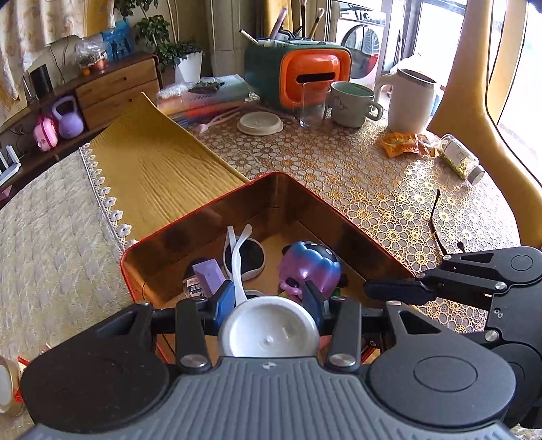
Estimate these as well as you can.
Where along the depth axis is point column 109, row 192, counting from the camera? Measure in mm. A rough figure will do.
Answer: Roughly 331mm from the viewpoint.
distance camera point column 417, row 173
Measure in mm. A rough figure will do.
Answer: Somewhere near 368mm.
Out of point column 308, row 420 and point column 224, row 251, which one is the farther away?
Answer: Point column 224, row 251, by depth.
